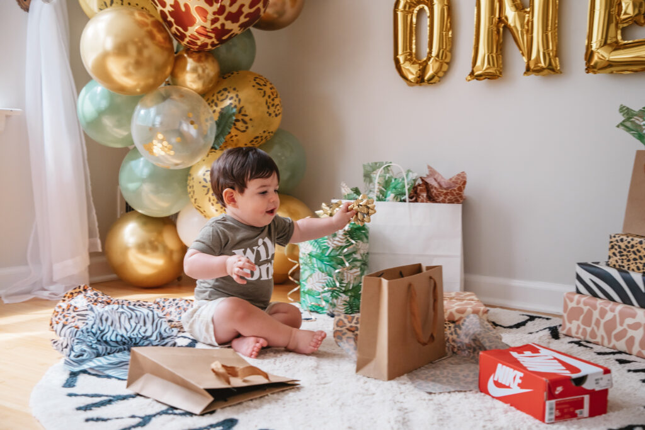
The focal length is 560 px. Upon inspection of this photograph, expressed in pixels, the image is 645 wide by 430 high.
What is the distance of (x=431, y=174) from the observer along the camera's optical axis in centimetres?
221

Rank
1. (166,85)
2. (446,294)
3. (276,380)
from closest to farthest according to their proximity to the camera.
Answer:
1. (276,380)
2. (446,294)
3. (166,85)

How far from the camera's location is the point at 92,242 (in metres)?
2.43

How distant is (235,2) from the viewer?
1.90 meters

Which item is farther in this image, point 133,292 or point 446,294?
point 133,292

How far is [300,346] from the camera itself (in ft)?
4.96

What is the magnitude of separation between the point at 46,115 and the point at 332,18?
1.32m

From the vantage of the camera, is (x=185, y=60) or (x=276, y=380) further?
(x=185, y=60)

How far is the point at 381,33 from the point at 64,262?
1.64 m

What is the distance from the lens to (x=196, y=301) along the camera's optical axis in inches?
64.4

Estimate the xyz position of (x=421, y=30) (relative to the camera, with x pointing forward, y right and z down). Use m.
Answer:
(2.35, 0.41, -0.77)

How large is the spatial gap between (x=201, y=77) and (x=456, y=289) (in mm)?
1246

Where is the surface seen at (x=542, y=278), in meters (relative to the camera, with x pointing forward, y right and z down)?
(2.13, 0.83, 0.24)

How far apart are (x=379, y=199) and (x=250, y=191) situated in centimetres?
74

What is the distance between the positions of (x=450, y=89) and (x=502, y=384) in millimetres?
1424

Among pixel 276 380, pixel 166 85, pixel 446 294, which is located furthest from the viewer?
pixel 166 85

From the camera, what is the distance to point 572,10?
199cm

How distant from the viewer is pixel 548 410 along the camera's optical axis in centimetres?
108

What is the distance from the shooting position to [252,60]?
2426 mm

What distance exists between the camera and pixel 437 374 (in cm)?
134

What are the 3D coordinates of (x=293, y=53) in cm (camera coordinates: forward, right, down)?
(279, -14, -80)

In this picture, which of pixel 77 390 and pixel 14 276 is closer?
pixel 77 390

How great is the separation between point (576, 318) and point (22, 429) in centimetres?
148
